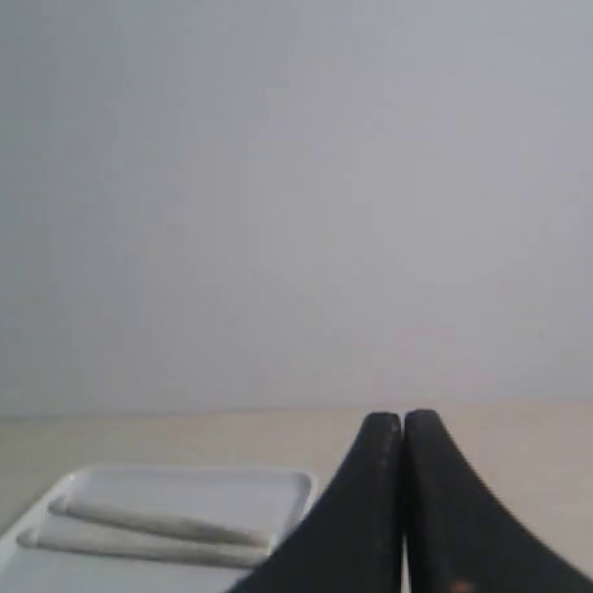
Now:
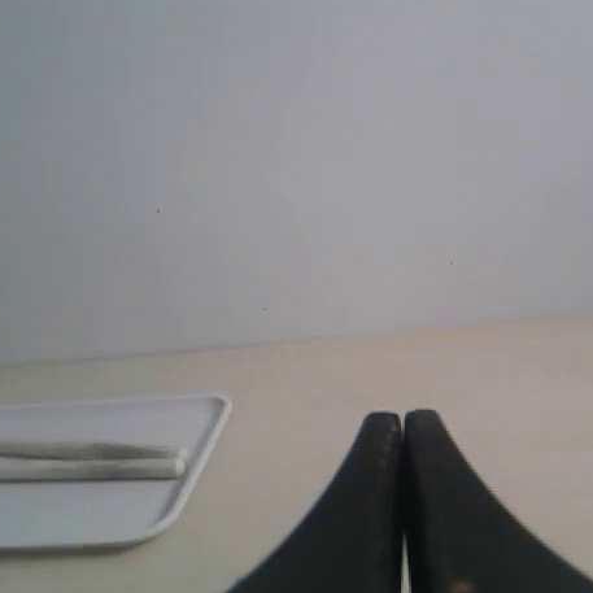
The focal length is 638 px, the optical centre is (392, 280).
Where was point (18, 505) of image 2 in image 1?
[118, 585]
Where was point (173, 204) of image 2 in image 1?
[268, 276]
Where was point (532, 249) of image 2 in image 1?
out of view
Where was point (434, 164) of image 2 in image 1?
[527, 245]
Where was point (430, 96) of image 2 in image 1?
[527, 180]
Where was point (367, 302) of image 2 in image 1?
[453, 377]
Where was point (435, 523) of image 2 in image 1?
on the gripper
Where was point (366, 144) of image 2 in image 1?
[459, 225]
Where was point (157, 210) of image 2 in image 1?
[253, 282]
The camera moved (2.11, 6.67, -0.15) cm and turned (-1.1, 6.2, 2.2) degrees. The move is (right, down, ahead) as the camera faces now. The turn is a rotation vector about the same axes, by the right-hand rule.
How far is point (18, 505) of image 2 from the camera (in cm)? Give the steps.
Match in image 1: (118, 585)
Lens distortion: small
With the camera's turn undone = (118, 585) rotated by (1.1, -6.2, -2.2) degrees = (48, 598)
Shift in y = 598 − 505 = 93 px
Pixels from centre = 598 − 280 = 318 px
Depth = (focal length × move down − pixels from centre × move ahead) ÷ shift = (638 × 6.67 − 318 × (-0.15)) ÷ 93 = (4255.46 − (-47.7)) ÷ 93 = 4303.16 ÷ 93 = 46.3 cm
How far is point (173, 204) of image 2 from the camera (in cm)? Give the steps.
Match in image 1: (268, 276)
Lens distortion: small
With the camera's turn undone = (268, 276) rotated by (1.1, -6.2, -2.2) degrees = (194, 270)
Shift in y = 270 − 204 = 66 px
Pixels from centre = 270 − 280 = -10 px
Depth = (focal length × move down − pixels from centre × move ahead) ÷ shift = (638 × 6.67 − (-10) × (-0.15)) ÷ 66 = (4255.46 − 1.5) ÷ 66 = 4253.96 ÷ 66 = 64.5 cm
